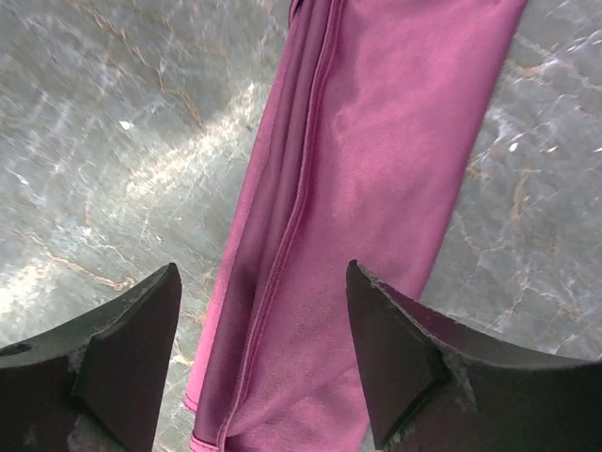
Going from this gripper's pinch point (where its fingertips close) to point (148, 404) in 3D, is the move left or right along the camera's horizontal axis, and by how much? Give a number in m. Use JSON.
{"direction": "left", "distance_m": 0.027}

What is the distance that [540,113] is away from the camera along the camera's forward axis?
183 mm

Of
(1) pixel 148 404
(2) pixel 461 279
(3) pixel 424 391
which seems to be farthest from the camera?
(2) pixel 461 279

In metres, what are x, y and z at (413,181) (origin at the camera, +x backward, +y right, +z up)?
(-0.176, 0.047, 0.019)

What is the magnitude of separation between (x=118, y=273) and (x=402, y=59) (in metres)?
0.169

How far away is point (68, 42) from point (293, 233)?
145 millimetres

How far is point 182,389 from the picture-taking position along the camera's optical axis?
212 millimetres

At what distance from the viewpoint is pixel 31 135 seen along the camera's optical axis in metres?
0.196

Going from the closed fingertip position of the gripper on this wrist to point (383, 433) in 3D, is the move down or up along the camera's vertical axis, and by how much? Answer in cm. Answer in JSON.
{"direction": "down", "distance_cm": 3.6}

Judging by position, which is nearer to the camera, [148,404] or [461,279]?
[148,404]

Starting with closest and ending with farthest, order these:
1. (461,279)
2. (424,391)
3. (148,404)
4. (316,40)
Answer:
(424,391) < (148,404) < (316,40) < (461,279)

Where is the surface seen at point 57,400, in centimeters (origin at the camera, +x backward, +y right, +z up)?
(-5.9, -3.7, -2.7)

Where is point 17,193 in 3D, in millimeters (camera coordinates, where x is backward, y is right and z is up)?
(-201, -150, 17)

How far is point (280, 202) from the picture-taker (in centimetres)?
17.3

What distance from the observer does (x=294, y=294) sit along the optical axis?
0.578ft

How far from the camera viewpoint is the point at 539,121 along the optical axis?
18.3 cm

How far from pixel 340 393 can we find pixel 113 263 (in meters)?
0.129

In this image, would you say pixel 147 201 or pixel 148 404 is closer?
pixel 148 404

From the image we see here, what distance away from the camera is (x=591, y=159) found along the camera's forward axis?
0.185 m

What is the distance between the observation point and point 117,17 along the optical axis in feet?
0.610

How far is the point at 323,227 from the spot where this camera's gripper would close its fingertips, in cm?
4.0

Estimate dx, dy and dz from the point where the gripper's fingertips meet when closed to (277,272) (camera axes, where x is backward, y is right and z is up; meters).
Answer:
(-0.026, 0.004, -0.003)

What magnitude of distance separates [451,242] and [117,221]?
0.164 metres

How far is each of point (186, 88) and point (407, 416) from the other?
165mm

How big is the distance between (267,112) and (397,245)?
0.082 m

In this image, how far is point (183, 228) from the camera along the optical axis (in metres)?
0.199

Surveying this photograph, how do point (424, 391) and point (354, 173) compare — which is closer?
point (424, 391)
